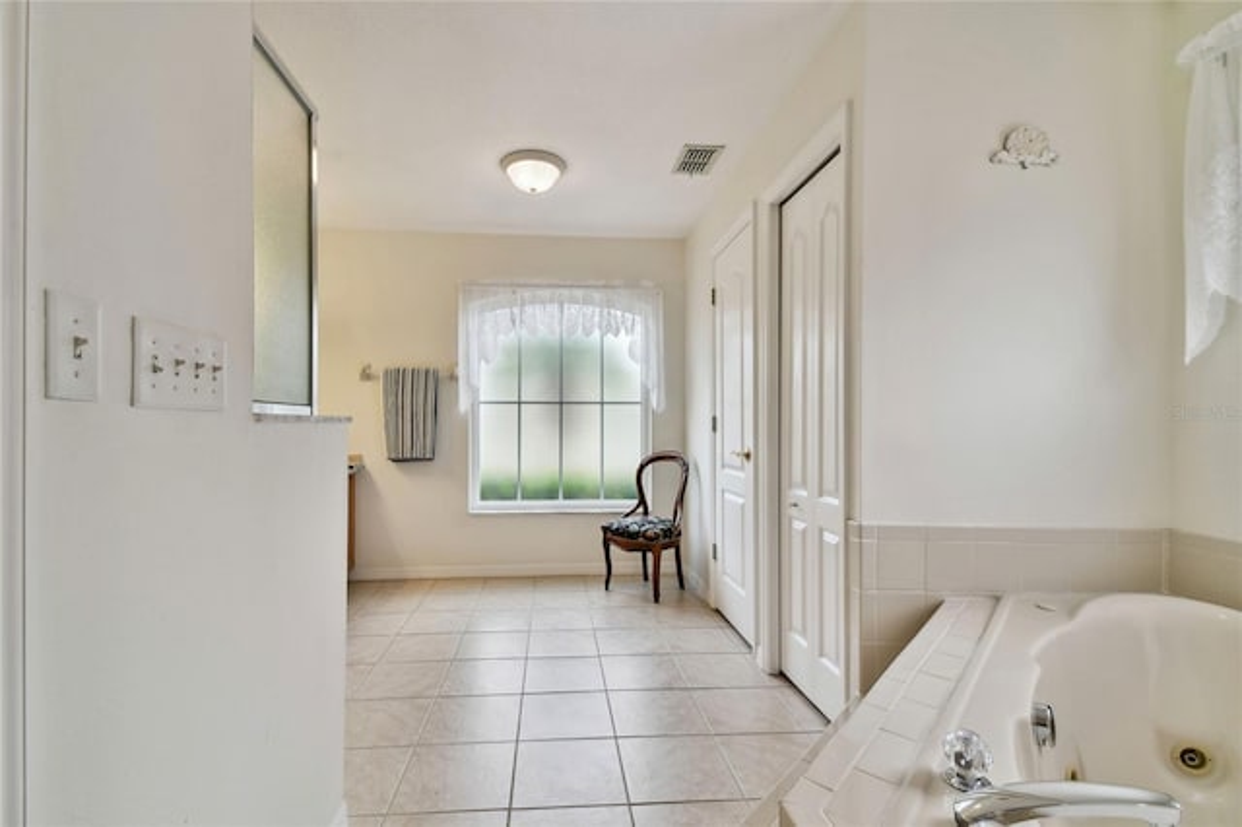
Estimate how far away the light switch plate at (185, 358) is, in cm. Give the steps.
Edge pixels: (177, 324), (177, 410)
Real size ≈ 13.2 cm
Size in the image = 410 - 324 = 86 px
Focal length ≈ 580 px
Distance = focal length × real size / size in the image = 580 × 13.2 / 86 = 89.0 cm
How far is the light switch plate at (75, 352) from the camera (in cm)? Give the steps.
Edge pixels: (71, 294), (71, 401)
Real size ≈ 12.5 cm
Size in the image = 401 - 294 = 107 px
Distance = focal length × real size / size in the image = 580 × 12.5 / 107 = 67.8 cm
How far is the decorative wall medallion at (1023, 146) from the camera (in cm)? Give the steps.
Edge pixels: (999, 144), (1059, 156)
Real size ≈ 18.9 cm
Size in the image = √((1059 - 999)² + (156 - 144)²) = 61 px
Distance = focal length × real size / size in the image = 580 × 18.9 / 61 = 179.7 cm
